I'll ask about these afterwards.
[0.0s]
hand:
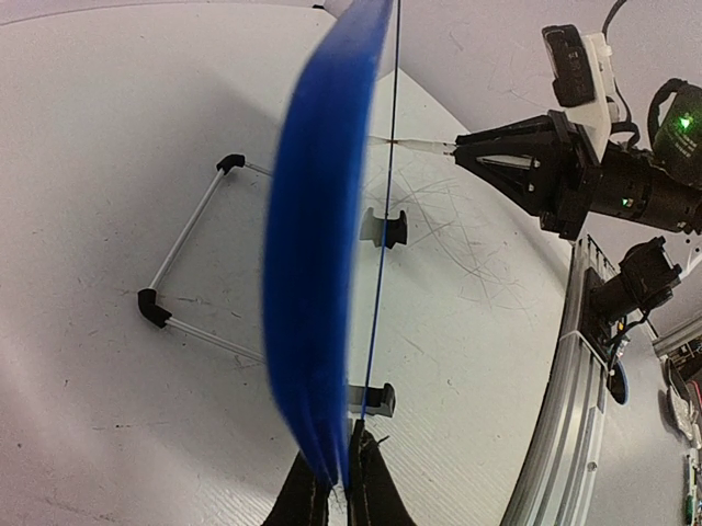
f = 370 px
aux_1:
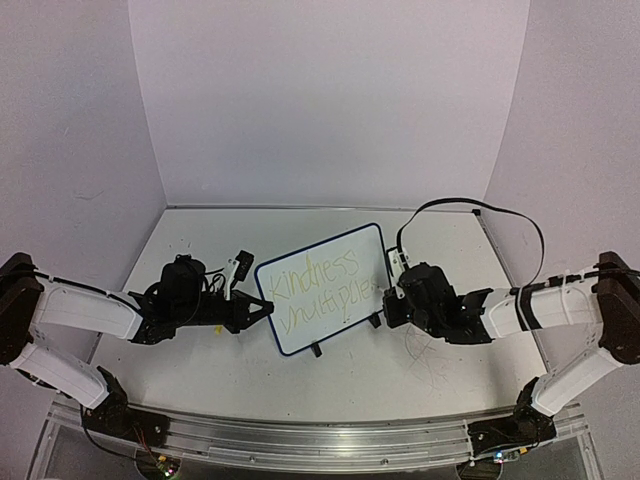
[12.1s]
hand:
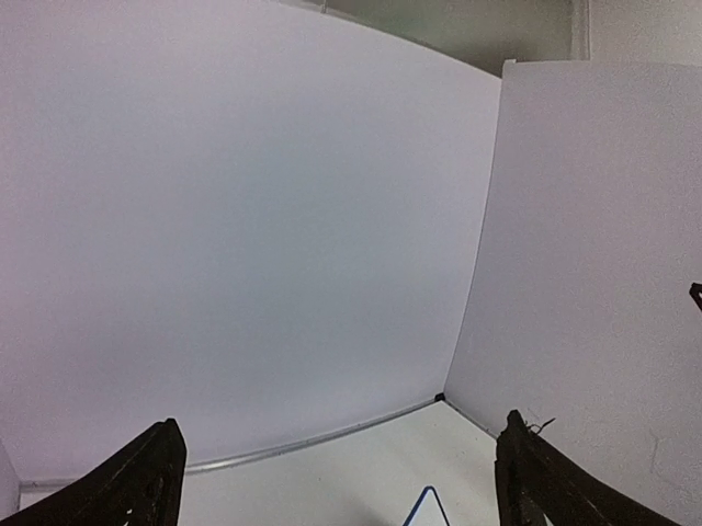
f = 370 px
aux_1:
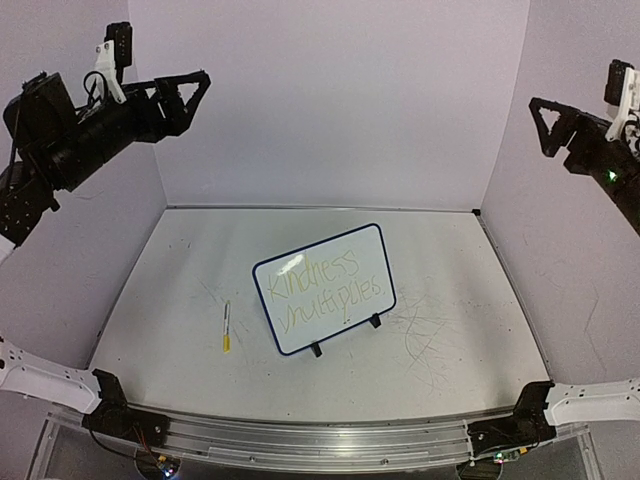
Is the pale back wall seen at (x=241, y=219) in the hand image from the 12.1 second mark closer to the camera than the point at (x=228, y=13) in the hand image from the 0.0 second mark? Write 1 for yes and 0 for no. 0
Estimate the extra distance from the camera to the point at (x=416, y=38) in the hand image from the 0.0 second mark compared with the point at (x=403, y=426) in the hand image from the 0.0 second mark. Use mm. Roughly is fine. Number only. 406
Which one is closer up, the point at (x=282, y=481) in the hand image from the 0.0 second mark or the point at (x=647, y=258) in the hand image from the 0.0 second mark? point at (x=282, y=481) in the hand image from the 0.0 second mark
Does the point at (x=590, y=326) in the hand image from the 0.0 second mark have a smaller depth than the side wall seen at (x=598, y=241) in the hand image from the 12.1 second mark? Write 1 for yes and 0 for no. 1
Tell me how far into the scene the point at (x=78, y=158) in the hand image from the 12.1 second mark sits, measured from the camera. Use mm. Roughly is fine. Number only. 451
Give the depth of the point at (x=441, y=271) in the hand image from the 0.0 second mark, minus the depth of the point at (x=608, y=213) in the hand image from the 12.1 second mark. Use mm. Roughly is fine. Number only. -278
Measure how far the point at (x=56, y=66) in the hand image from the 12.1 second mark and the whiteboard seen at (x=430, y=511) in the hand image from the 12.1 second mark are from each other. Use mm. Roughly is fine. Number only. 859
